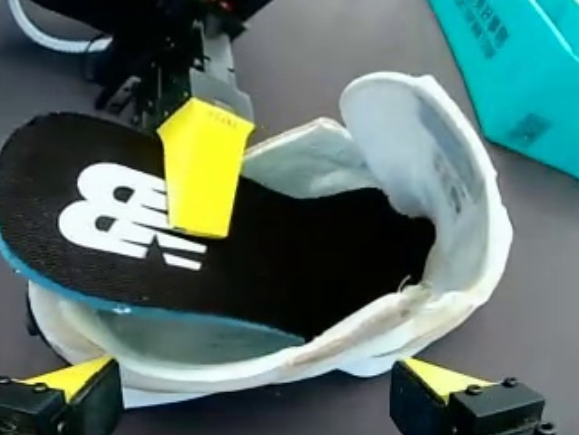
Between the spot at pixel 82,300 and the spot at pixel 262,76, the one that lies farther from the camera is the spot at pixel 262,76.
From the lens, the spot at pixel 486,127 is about 36.3 cm away.
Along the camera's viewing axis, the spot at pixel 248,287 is 12.2 cm out.
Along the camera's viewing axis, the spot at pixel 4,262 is 18.4 cm out.
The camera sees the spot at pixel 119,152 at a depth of 10.3 cm.
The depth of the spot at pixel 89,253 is 8.4 cm.
